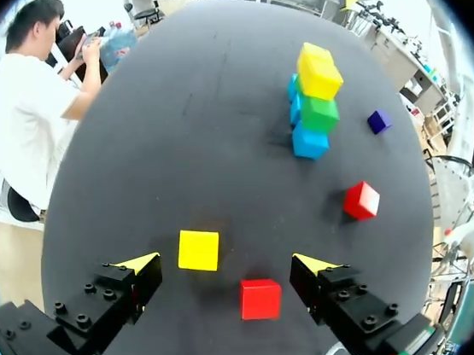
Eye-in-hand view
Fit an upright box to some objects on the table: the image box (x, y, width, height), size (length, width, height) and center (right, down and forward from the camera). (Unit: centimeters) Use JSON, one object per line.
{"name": "red cube", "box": [343, 181, 37, 38], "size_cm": [3.6, 3.3, 3.0], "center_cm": [14.2, 2.6, 16.9]}

